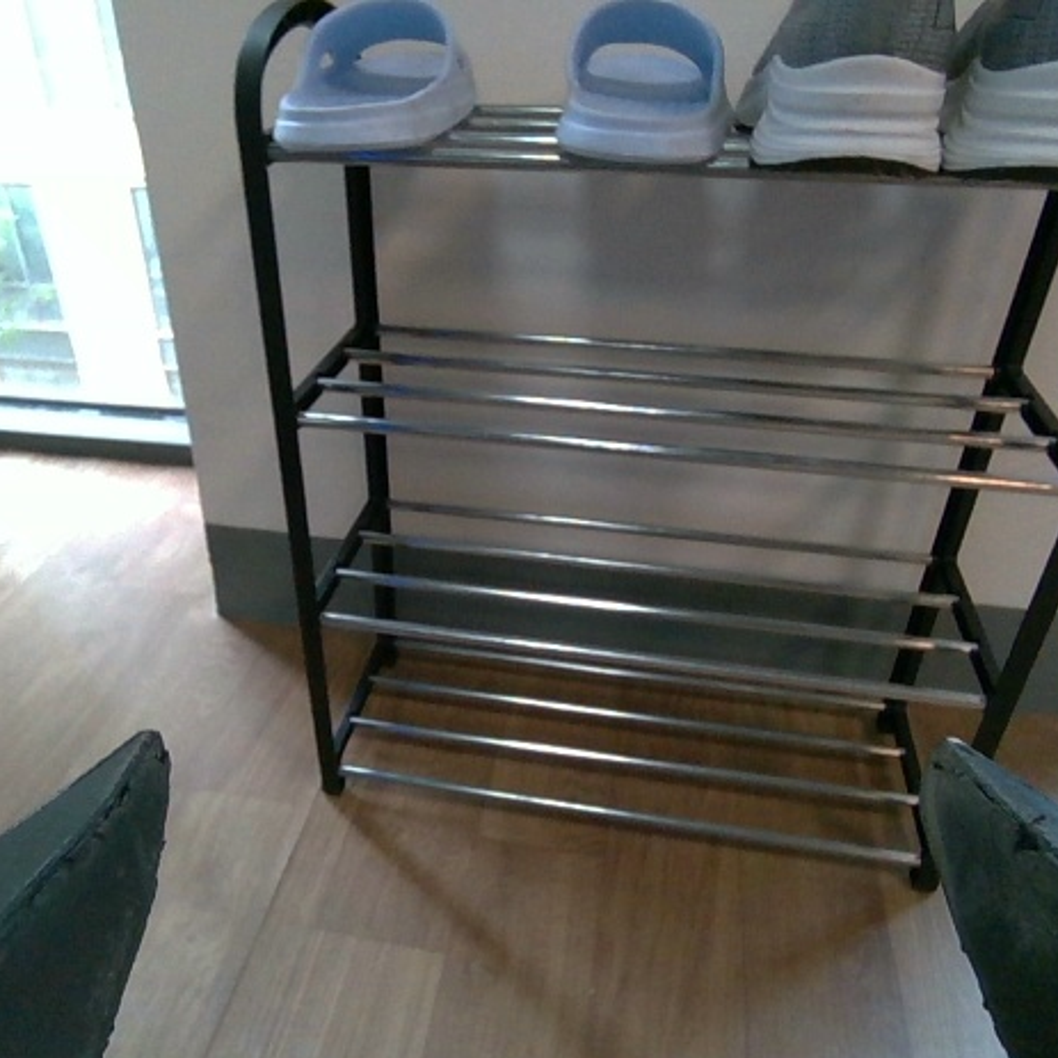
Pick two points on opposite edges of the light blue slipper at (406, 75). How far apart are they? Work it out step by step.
Physical size ≈ 9.8 cm
Endpoints: (298, 75), (471, 75)
Size in the image = 471 - 298 = 173 px
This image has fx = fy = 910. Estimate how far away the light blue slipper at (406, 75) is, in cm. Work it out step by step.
Depth = focal length × physical size / size in the image = 910 × 9.8 / 173 = 51.5 cm
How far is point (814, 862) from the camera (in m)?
0.719
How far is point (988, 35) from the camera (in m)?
0.422
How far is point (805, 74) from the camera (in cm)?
43.3
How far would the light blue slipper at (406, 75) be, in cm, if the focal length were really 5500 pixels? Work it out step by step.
Depth = focal length × physical size / size in the image = 5500 × 9.8 / 173 = 311.6 cm
